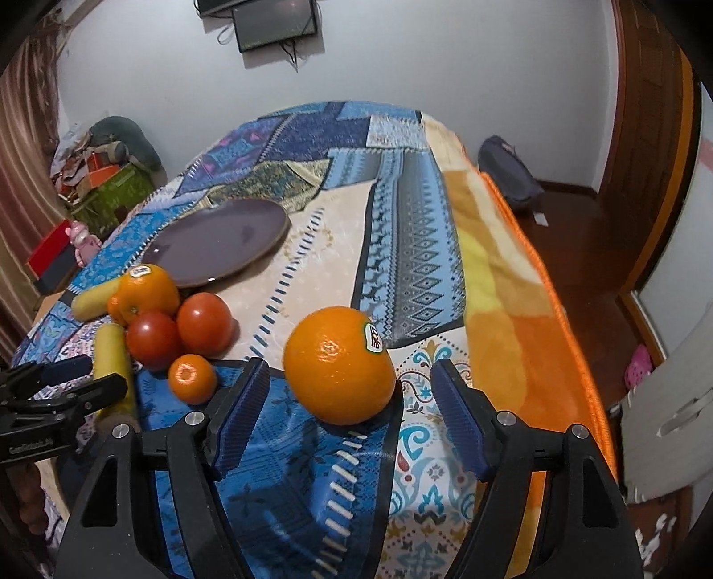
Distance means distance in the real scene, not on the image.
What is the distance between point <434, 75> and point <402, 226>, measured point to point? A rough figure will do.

about 136 centimetres

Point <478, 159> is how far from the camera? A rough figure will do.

about 134 centimetres

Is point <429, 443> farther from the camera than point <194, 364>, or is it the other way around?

point <194, 364>

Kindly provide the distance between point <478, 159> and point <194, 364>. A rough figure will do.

about 168 centimetres

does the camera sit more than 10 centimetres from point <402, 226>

yes

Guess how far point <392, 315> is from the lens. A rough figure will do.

about 20 centimetres

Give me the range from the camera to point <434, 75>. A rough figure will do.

about 102 centimetres

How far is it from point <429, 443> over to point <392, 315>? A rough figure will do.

about 10 centimetres

